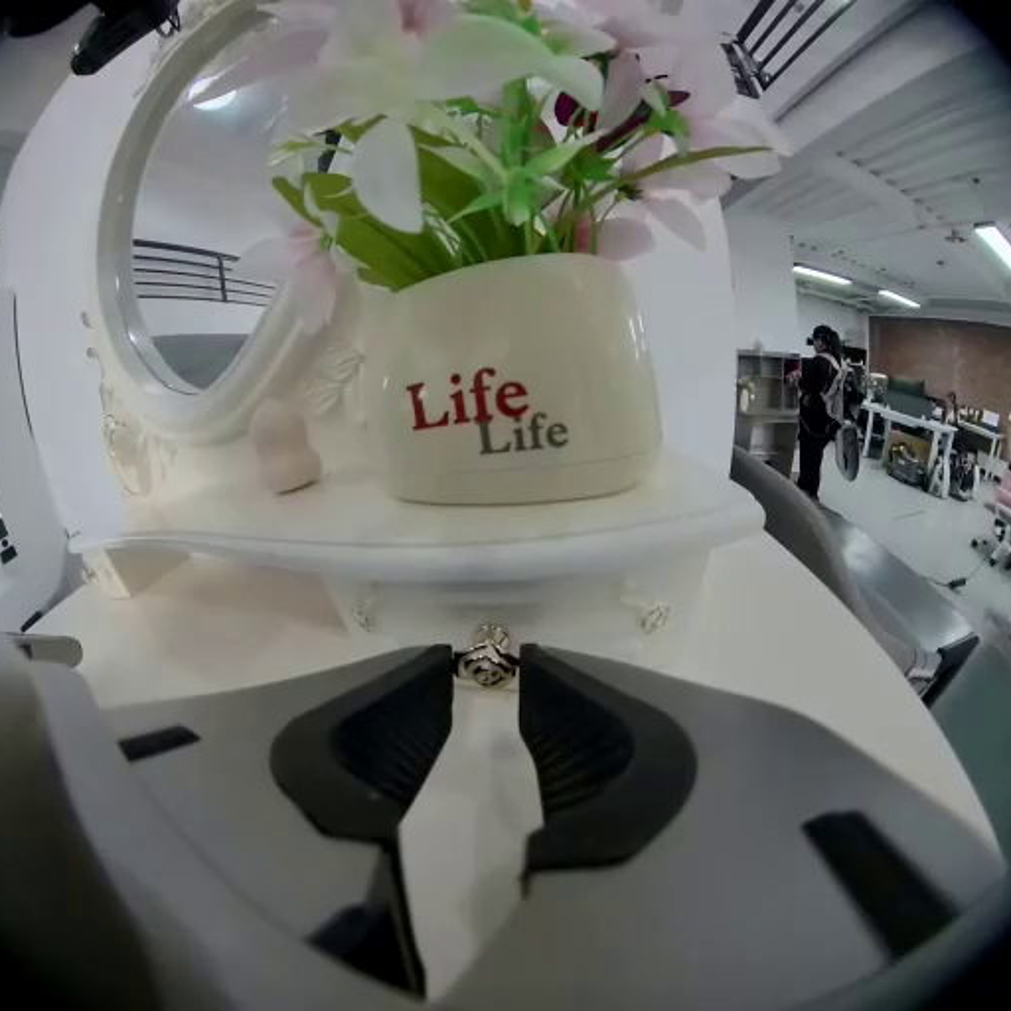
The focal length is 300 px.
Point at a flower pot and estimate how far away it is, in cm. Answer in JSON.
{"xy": [518, 405], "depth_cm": 8.3}
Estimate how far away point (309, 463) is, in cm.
17.2
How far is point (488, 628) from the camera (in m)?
0.101
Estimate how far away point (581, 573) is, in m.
0.080
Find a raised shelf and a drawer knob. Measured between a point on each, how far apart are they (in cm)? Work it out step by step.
Raised shelf: at (437, 528), depth ≈ 9.7 cm
Drawer knob: at (484, 658), depth ≈ 9.2 cm
Offset in the image plane ≈ 4.6 cm
Depth offset = 9.7 − 9.2 = 0.5 cm
Straight-line distance = √(offset in the image plane² + depth offset²) = √(4.6² + 0.5²) = 4.6 cm
